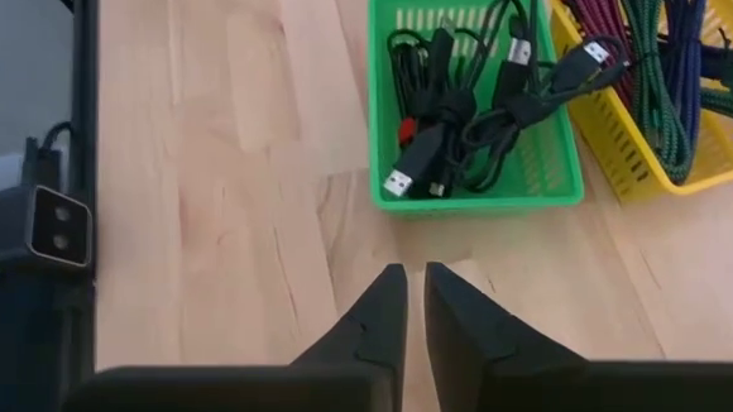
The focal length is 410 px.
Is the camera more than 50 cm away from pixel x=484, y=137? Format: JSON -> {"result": false}
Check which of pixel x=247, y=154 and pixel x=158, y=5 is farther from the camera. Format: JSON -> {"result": "pixel x=158, y=5"}
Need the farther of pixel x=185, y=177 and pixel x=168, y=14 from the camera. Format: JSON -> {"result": "pixel x=168, y=14"}
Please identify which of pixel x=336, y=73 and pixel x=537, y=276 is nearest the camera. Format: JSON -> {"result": "pixel x=537, y=276"}
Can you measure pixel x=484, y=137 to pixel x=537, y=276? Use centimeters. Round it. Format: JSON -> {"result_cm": 10}
